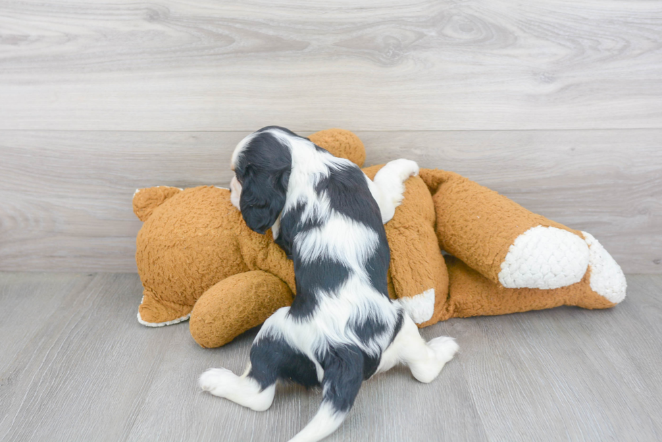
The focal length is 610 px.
- Which is closer to the camera if you compare the brown teddy bear and the point at <607, 234>?
= brown teddy bear
- So how far away from us is the point at <121, 380> in this picture? In m, please. Leave out the unit.
= 0.644
- How much is the distance from the brown teddy bear @ <417, 233> to the point at <607, 234>? In m, please. Leave out the unit.
= 0.297
- Estimate the camera's range to the point at <234, 21>. In m, please. Leave out the unit.
= 0.726
- is the point at <195, 60> closer than 2 m to the camera
(Y/N)
= Y.
